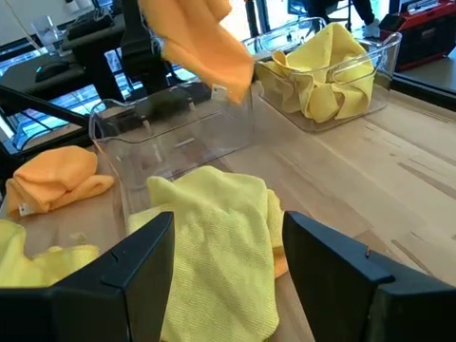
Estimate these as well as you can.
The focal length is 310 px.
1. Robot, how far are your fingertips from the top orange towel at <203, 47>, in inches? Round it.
15 inches.
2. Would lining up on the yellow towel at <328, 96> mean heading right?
Yes.
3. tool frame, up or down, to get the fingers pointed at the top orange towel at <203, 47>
Up.
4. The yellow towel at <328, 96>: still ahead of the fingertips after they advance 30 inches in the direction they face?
No.
